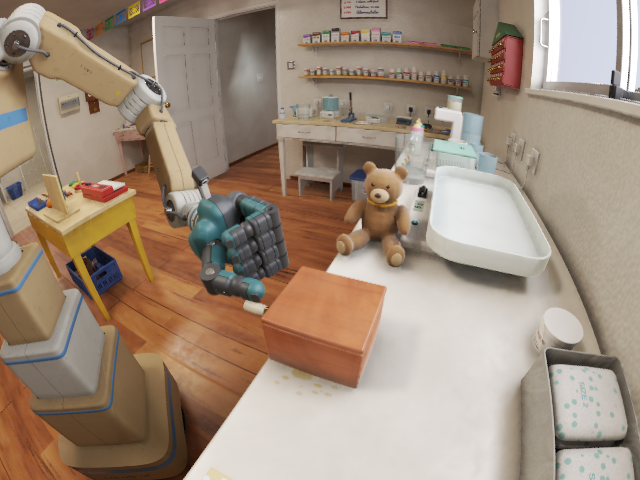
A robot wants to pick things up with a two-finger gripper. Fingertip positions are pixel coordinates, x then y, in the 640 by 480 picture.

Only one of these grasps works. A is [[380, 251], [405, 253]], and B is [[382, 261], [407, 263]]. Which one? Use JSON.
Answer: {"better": "B", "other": "misses"}

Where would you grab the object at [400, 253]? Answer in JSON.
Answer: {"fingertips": [[381, 262], [409, 260]]}

